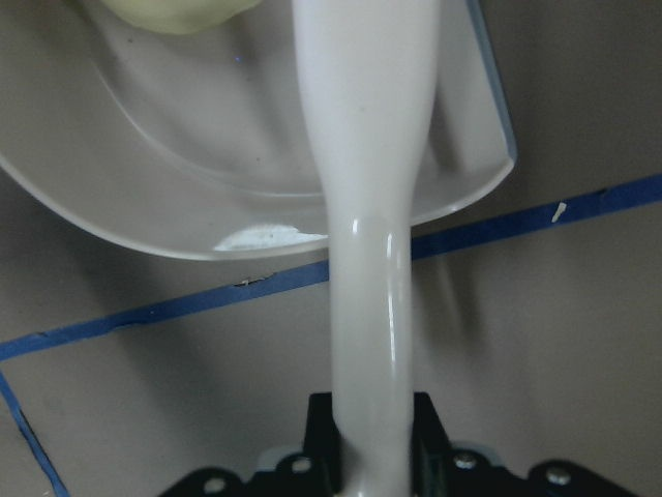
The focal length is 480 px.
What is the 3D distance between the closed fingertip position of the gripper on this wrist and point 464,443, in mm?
92

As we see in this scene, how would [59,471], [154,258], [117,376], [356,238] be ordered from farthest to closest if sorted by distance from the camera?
[59,471]
[117,376]
[154,258]
[356,238]

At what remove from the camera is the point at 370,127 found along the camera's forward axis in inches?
4.79

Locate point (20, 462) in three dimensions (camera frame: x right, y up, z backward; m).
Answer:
(-0.202, -0.137, -0.308)

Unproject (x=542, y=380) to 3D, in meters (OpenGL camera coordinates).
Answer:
(0.092, -0.057, -0.211)

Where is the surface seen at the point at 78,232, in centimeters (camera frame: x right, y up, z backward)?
(-12.7, 0.9, -24.0)

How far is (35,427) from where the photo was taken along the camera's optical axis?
29.4 centimetres

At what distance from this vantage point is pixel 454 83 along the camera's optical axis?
0.175 meters

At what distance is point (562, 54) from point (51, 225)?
24.2cm

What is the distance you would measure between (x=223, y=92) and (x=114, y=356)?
0.513 feet

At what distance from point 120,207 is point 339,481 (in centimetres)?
12.9

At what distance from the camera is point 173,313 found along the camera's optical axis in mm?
243

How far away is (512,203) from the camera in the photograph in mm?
190

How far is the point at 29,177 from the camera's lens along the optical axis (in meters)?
0.172

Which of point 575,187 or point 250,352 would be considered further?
point 250,352

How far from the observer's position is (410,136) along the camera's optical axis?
125mm

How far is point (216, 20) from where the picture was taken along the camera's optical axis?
0.179 meters

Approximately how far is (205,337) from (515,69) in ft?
0.603

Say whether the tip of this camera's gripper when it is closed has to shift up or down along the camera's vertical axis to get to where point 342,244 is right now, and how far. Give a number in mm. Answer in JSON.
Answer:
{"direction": "up", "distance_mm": 59}

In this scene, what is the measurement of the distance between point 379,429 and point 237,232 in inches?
3.68

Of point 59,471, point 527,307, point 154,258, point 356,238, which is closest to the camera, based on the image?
point 356,238

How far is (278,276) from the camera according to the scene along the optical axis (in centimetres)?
22.3

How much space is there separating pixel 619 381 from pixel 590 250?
6.1cm

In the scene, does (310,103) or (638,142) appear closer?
(310,103)

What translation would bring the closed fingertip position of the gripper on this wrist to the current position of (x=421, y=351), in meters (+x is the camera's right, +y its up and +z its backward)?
(0.028, 0.012, -0.059)

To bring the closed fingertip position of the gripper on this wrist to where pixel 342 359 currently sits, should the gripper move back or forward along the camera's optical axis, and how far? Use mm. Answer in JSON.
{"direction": "back", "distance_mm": 30}

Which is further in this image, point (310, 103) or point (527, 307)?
point (527, 307)
